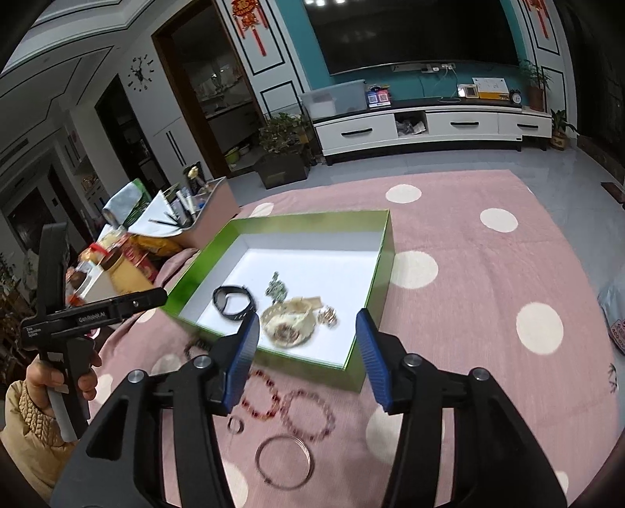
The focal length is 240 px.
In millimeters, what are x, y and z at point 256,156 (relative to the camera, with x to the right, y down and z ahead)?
(-694, -1283, 2957)

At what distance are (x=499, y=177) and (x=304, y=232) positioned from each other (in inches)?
16.84

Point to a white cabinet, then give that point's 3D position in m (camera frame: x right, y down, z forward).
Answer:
(433, 126), at (0.891, -0.914, 1.390)

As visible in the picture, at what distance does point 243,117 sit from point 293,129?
78.19 inches

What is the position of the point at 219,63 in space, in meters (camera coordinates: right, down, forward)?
(-1.513, -3.215, 2.902)

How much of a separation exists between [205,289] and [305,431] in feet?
0.879

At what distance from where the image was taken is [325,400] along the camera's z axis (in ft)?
0.679

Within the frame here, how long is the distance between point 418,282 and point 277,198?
0.399 metres

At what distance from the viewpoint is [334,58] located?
4.654 ft

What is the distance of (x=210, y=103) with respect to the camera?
3154mm

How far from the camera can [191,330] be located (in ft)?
0.913

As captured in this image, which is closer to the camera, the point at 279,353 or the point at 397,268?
the point at 279,353

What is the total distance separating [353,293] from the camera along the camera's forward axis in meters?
0.299

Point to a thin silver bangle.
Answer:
(283, 462)

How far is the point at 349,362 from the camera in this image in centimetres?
16.2

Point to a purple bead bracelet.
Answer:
(310, 414)

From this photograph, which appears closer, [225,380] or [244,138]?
[225,380]

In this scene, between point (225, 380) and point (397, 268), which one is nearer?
point (225, 380)

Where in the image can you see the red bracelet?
[260, 396]

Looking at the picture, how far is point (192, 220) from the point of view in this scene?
0.515 metres

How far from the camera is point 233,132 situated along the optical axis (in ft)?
9.958
